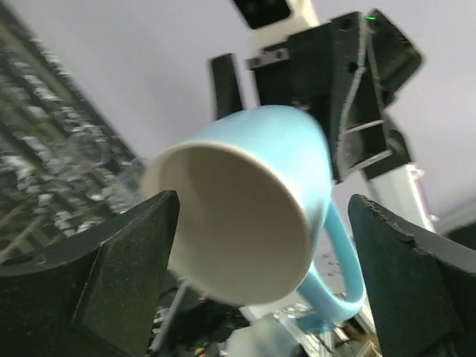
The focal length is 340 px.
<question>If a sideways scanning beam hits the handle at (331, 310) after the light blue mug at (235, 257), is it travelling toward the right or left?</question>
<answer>right</answer>
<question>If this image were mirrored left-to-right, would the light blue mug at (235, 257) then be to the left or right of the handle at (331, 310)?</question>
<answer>right</answer>
